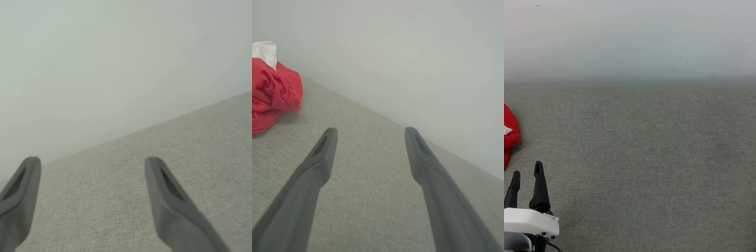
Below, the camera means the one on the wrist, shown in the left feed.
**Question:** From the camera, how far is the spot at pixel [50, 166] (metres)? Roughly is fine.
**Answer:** 0.49 meters

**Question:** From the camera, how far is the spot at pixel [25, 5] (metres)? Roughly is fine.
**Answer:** 0.54 meters

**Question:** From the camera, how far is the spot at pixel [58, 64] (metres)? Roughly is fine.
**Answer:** 0.59 meters

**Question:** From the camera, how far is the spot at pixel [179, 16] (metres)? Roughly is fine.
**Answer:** 0.55 meters

